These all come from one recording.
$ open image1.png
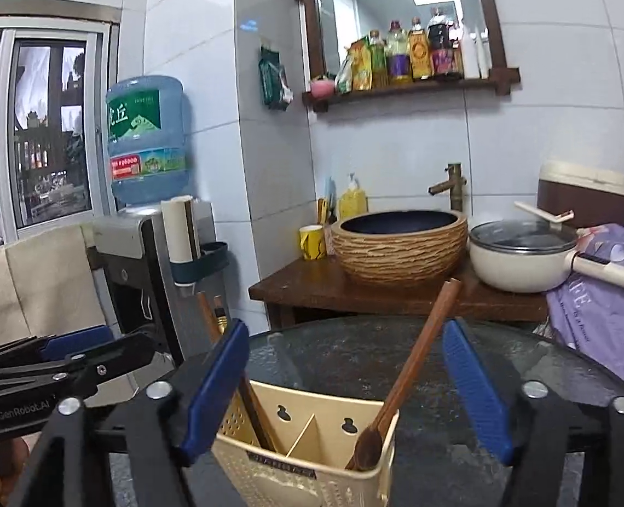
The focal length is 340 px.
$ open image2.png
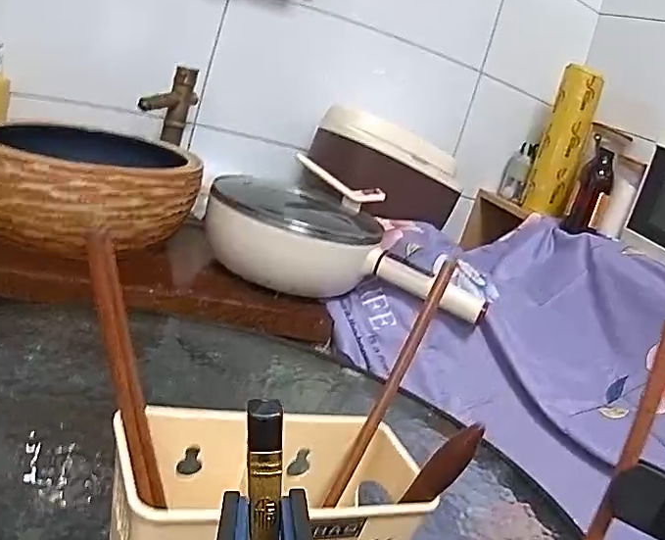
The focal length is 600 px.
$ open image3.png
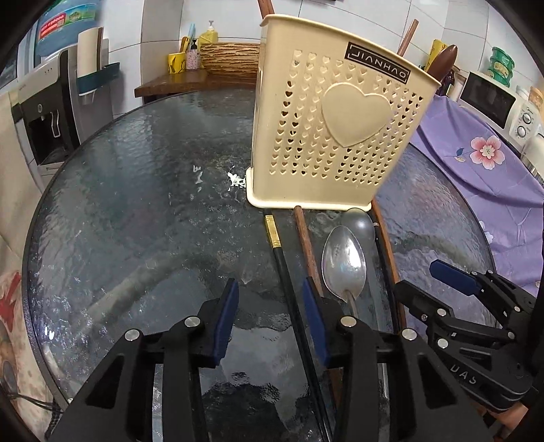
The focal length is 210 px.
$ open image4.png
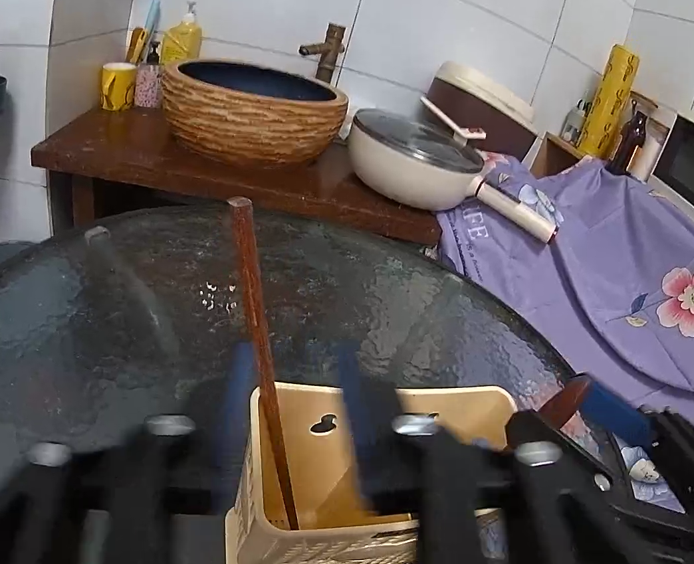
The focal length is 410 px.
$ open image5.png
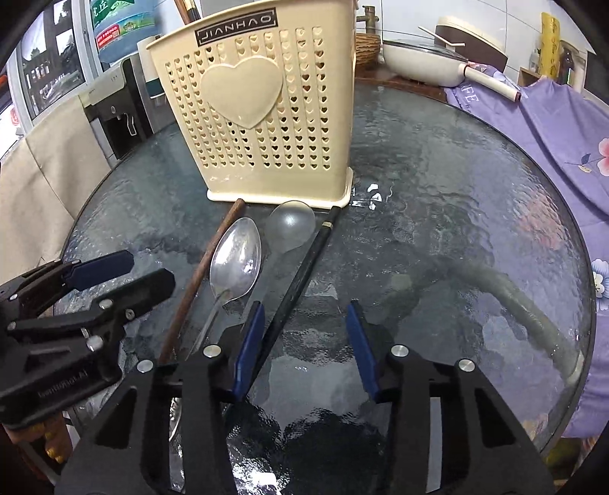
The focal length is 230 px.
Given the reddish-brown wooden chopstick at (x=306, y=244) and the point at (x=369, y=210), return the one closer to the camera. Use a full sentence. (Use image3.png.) Comparing the reddish-brown wooden chopstick at (x=306, y=244) and the point at (x=369, y=210), the smaller distance from the camera belongs to the reddish-brown wooden chopstick at (x=306, y=244).
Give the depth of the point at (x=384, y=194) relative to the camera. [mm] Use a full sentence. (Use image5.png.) Measured from the camera, the point at (x=384, y=194) is 195 millimetres away.
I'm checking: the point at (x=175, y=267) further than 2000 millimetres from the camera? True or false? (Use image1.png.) False.
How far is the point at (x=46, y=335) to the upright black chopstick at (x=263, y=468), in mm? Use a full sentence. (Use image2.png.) The estimated distance from the upright black chopstick at (x=263, y=468) to the point at (x=46, y=335) is 559 millimetres.
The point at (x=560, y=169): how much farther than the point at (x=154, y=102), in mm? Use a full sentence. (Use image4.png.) Relative to the camera, the point at (x=560, y=169) is deeper than the point at (x=154, y=102) by 303 millimetres.
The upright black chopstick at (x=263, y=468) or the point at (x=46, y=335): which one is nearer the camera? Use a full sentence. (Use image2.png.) In the comparison between the upright black chopstick at (x=263, y=468) and the point at (x=46, y=335), the closer to the camera is the upright black chopstick at (x=263, y=468).
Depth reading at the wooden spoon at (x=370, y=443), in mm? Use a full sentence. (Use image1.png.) The photo places the wooden spoon at (x=370, y=443) at a depth of 158 millimetres.
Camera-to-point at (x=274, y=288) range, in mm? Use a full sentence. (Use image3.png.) Along the camera's viewing axis, the point at (x=274, y=288) is 142 millimetres out.
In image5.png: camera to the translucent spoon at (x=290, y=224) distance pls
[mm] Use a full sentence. The range from the camera to the translucent spoon at (x=290, y=224) is 163 millimetres.
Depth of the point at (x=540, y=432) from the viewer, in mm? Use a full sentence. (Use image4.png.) The scene depth at the point at (x=540, y=432) is 133 millimetres.
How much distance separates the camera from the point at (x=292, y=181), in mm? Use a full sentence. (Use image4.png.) Seen from the camera, the point at (x=292, y=181) lies at a depth of 722 millimetres.
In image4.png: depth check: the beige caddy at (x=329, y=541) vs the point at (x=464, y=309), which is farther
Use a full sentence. Comparing the beige caddy at (x=329, y=541) with the point at (x=464, y=309), the object at greater depth is the point at (x=464, y=309).
